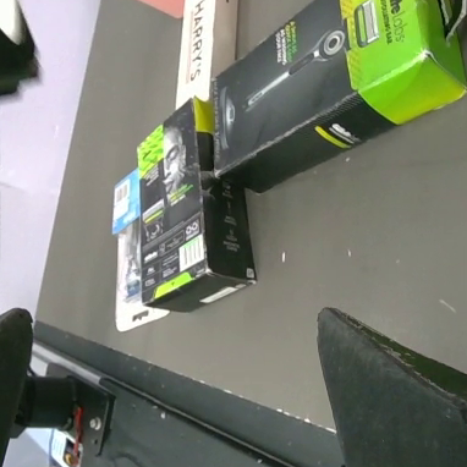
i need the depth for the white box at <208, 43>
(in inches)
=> 19.1 in
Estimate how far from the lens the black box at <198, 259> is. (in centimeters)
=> 39.1 cm
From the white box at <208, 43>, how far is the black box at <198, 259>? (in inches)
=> 9.4 in
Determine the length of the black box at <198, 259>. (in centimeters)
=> 19.1 cm
